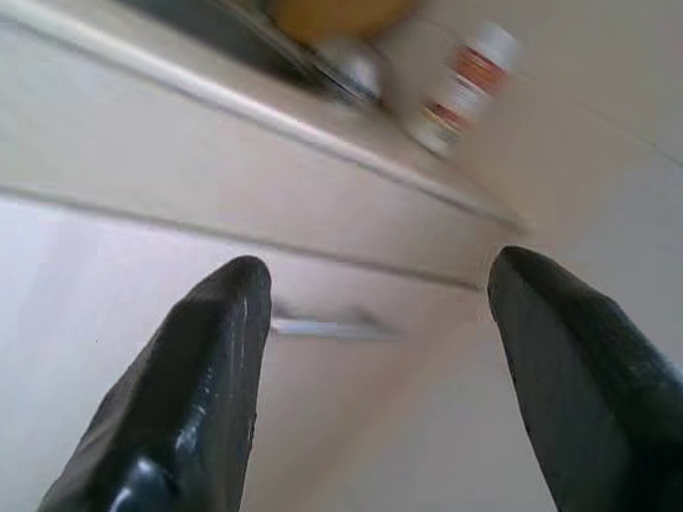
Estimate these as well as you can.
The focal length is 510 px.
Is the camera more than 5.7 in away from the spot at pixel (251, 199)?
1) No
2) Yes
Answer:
2
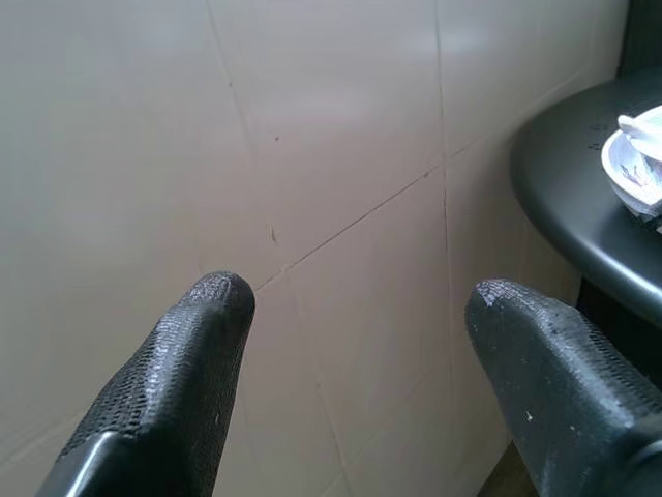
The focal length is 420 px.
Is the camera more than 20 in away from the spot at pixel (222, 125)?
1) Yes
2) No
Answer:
2
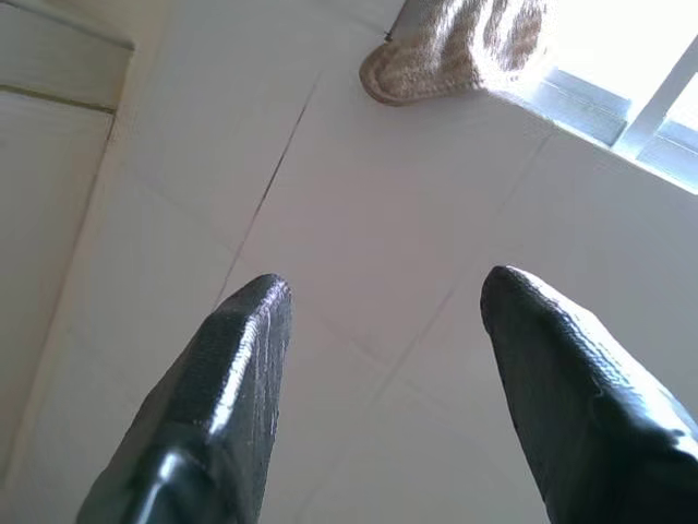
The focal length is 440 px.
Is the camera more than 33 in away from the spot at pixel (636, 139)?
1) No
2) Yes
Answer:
1
